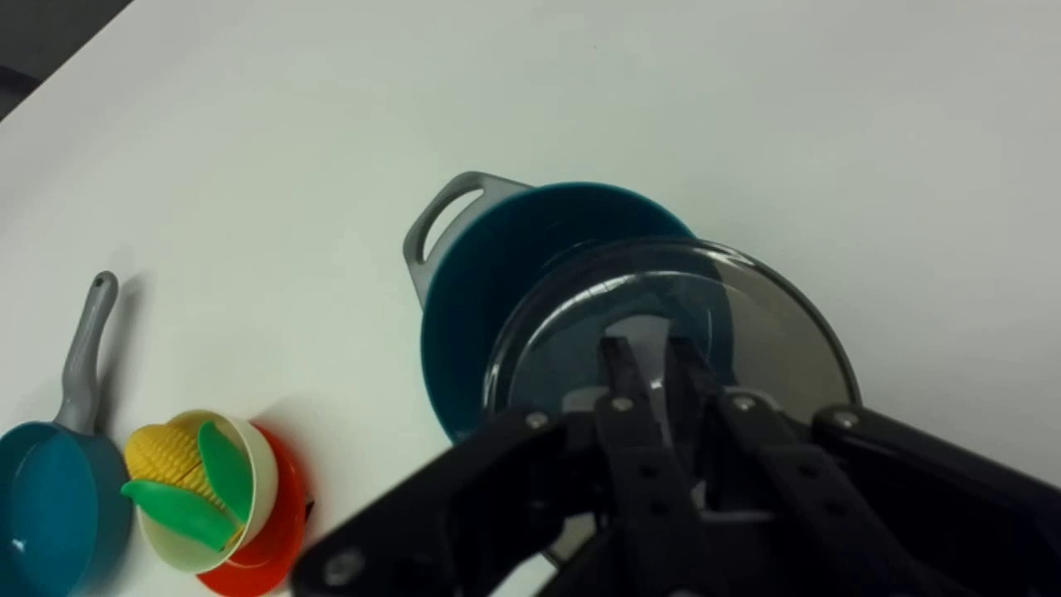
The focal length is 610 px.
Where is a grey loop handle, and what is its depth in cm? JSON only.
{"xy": [500, 189], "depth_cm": 22.4}
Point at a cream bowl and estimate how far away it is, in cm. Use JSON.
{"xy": [265, 473], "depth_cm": 30.9}
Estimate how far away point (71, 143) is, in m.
0.428
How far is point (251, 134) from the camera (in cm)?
37.3
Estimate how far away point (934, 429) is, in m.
0.243
